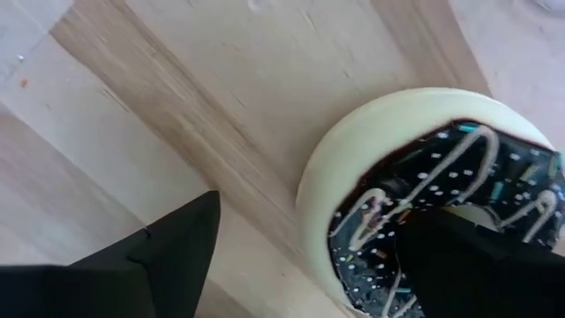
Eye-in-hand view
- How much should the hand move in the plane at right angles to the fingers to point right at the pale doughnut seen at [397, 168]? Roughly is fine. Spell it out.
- Right: two centimetres, up: three centimetres.
